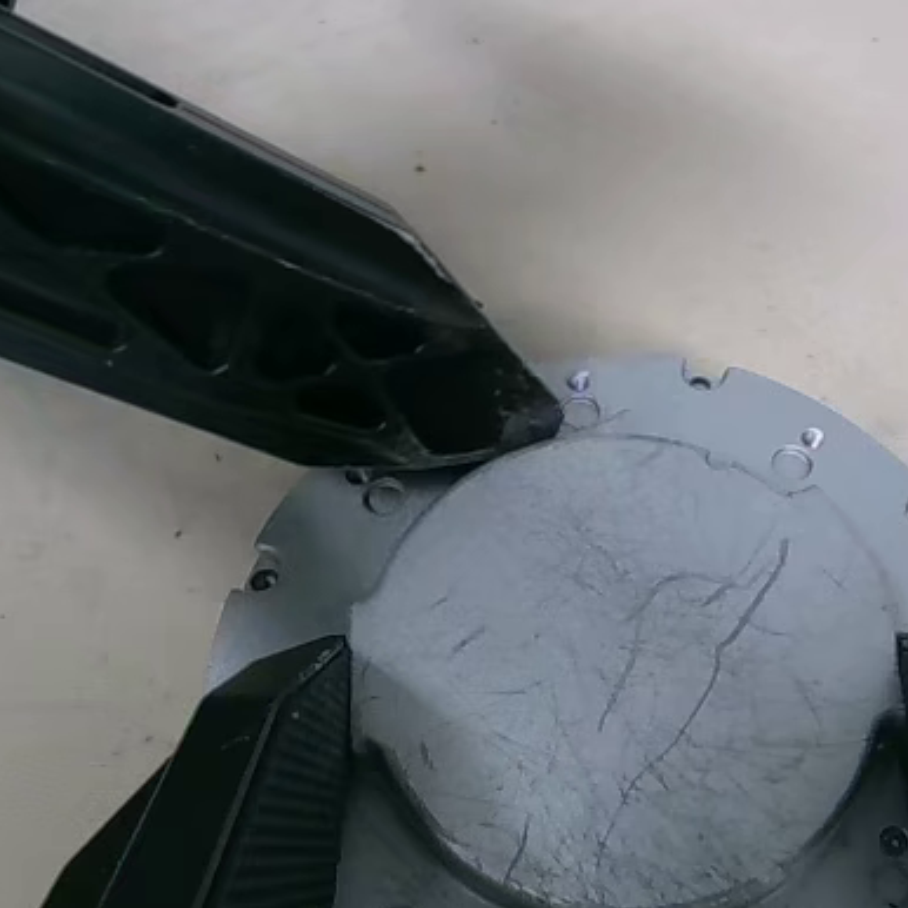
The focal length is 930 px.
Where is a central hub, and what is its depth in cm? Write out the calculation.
Location: (624, 645)
Edges: (419, 522), (833, 812)
Span in pixels = √((833 - 419)² + (812 - 522)²) = 505 px
Physical span ≈ 5.2 cm
Depth = focal length × physical span / span in pixels = 930 × 5.2 / 505 = 9.6 cm
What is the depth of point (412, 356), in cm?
9.9
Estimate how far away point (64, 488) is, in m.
0.150
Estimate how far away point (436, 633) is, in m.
0.098
